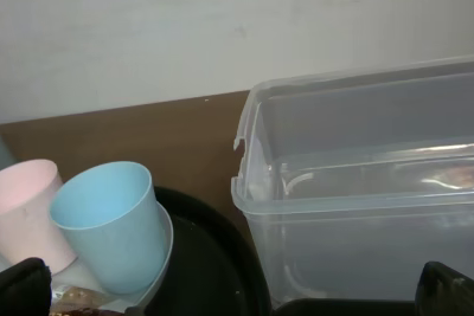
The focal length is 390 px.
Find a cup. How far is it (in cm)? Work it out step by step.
Position in the image: (104, 208)
Edge pixels: (93, 168), (125, 293)
Span in pixels = √((125 − 93)² + (293 − 168)²) = 129 px
True span ≈ 10.1 cm
Depth = focal length × true span ÷ span in pixels = 390 × 10.1 ÷ 129 = 30.5 cm
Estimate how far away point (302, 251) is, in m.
0.25
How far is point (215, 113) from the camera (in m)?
0.57
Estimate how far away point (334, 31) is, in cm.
57.1
